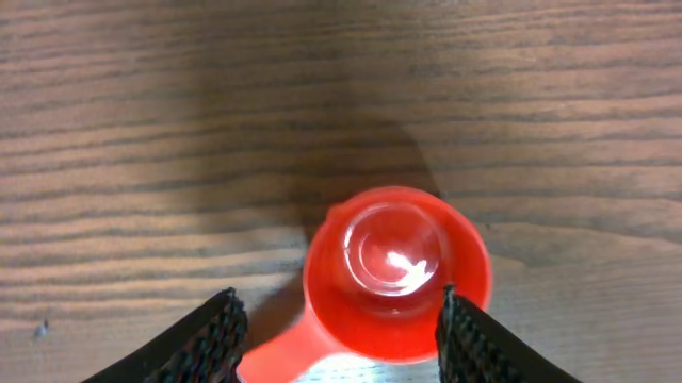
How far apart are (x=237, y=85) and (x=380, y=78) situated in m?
0.06

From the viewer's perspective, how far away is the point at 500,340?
70mm

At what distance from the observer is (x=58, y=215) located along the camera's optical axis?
147 mm

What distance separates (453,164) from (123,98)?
0.14 m

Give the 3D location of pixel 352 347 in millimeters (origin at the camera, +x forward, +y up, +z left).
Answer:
(126, -57, -3)

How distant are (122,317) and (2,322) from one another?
0.05 metres

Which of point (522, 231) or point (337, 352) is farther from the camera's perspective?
point (522, 231)

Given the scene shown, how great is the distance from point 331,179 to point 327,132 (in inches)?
0.78

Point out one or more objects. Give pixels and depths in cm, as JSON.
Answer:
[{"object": "red scoop", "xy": [394, 267], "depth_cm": 14.6}]

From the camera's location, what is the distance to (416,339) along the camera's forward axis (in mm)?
135

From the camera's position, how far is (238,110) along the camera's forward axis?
0.474 feet

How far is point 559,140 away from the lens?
14.9 centimetres

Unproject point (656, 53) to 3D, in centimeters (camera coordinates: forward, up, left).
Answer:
(14.6, 5.9, -13.3)

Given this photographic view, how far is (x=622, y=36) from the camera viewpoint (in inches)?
5.72

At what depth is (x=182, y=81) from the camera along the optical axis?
0.14 metres

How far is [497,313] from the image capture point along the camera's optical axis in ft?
0.51
